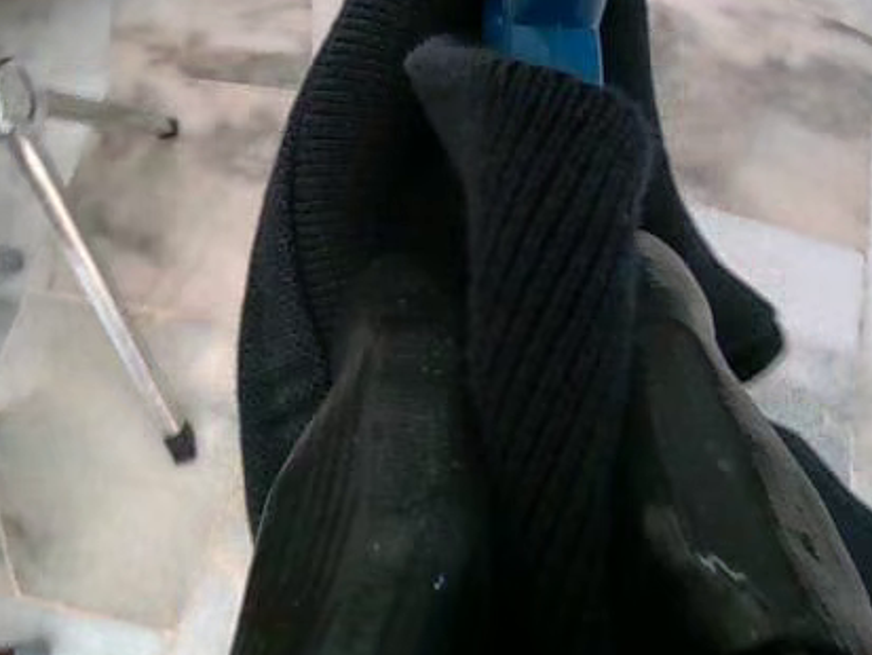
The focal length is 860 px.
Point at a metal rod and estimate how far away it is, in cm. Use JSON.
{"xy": [28, 155], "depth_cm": 72.2}
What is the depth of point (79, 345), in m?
0.91
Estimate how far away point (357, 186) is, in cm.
9.7
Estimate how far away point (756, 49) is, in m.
0.96
